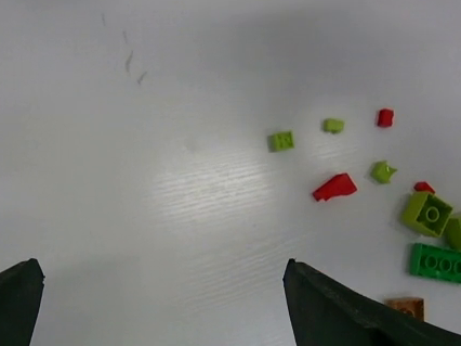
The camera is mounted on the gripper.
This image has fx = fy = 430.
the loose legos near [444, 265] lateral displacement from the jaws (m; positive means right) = 0.263
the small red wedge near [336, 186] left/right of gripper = right
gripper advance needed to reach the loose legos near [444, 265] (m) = 0.143
